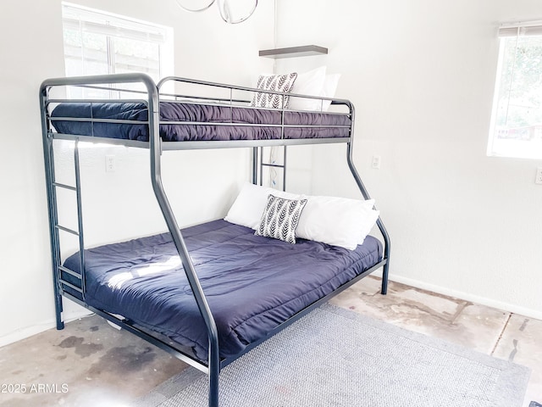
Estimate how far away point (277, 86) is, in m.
2.94
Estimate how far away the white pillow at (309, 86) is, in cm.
290.8
